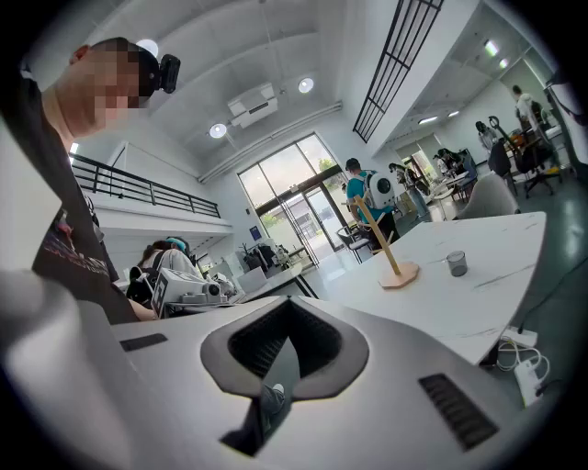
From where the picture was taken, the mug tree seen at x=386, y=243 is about 44 cm away.
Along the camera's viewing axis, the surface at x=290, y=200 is 479 cm out.
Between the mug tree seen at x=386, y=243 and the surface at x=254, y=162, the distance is 529 cm.
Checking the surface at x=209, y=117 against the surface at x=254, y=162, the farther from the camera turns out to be the surface at x=254, y=162.
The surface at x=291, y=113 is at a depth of 409 cm.
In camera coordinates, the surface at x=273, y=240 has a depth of 444 cm.
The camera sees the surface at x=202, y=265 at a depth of 483 cm.
